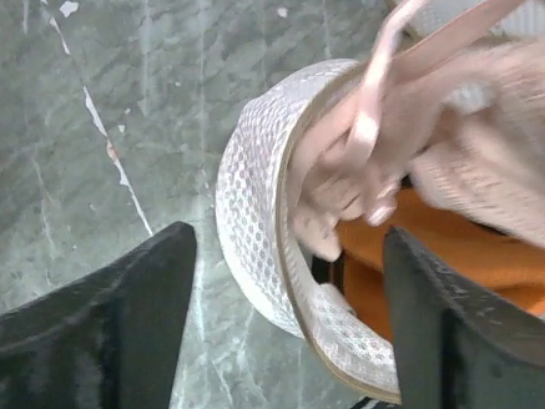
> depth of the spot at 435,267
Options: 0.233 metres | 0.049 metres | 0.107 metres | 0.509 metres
0.107 metres
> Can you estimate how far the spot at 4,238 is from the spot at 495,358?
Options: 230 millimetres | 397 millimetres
230 millimetres
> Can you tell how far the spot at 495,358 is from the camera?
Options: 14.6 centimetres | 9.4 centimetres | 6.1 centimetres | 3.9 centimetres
6.1 centimetres
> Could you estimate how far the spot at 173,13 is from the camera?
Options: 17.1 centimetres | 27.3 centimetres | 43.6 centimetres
27.3 centimetres
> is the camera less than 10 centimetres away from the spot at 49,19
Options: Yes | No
No
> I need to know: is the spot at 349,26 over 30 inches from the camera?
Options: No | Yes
No
